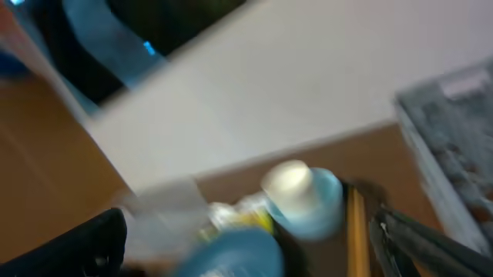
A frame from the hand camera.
How far is it, along the gripper's heading, from the fingertips to the pale-blue cup at pixel x=314, y=221? Give it in cm. Roughly is fine.
20
Would you say the pale-blue cup at pixel x=314, y=221 is left or right of the gripper?
right
